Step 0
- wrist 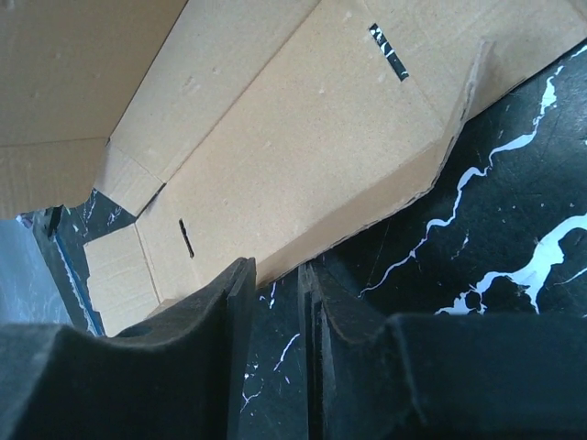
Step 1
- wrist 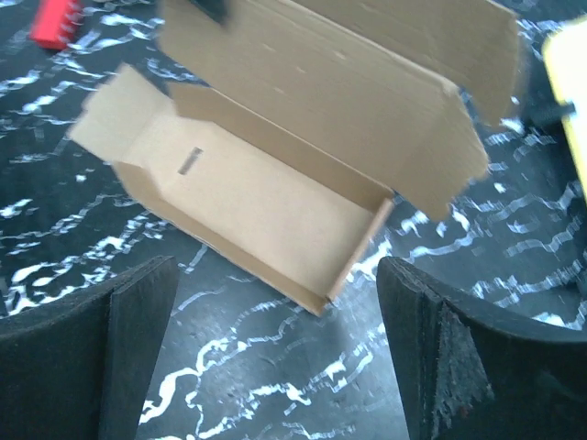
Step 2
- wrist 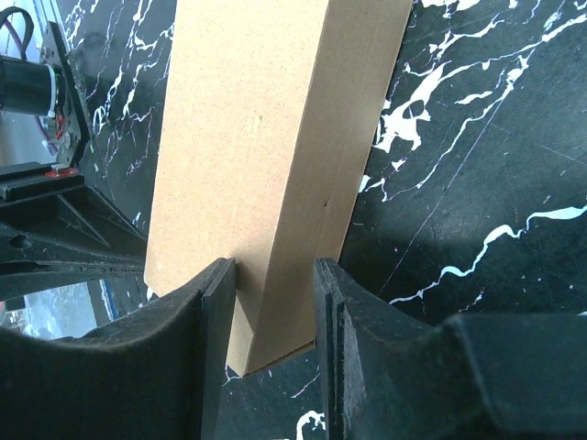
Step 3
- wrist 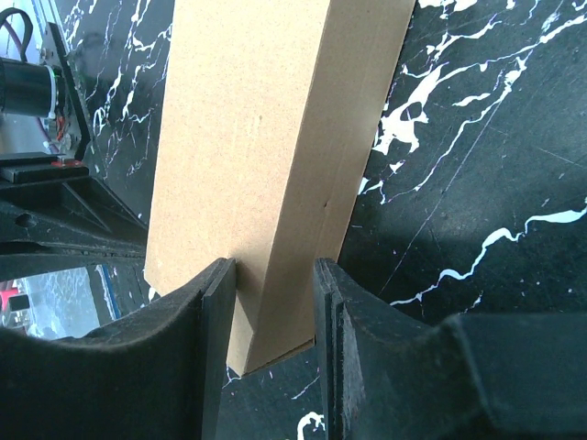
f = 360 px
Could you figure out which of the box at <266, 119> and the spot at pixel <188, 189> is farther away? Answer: spot at pixel <188, 189>
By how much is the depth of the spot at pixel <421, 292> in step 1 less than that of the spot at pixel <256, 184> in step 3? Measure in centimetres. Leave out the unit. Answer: 3.2
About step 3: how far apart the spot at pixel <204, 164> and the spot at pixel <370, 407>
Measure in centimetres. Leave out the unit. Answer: 11.9
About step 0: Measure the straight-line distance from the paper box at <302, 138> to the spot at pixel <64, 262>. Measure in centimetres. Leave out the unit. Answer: 37.0
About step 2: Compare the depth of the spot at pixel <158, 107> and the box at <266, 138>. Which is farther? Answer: spot at pixel <158, 107>
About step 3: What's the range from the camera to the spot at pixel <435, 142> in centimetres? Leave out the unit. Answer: 13.9
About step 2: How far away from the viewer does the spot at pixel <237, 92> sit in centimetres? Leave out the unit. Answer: 14.1
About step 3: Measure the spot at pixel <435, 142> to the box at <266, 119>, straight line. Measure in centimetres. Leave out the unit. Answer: 6.6
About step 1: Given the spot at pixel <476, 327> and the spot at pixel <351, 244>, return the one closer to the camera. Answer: spot at pixel <476, 327>
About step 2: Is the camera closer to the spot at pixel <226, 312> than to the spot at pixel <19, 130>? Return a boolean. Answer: True
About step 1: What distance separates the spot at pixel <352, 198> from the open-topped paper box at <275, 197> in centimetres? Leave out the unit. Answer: 7.0
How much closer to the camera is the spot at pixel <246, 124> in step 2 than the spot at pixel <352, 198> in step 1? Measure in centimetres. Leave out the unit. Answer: 18.3
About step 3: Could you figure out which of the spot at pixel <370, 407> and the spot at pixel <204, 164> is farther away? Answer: spot at pixel <204, 164>
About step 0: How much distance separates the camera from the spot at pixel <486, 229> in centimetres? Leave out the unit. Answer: 13.7
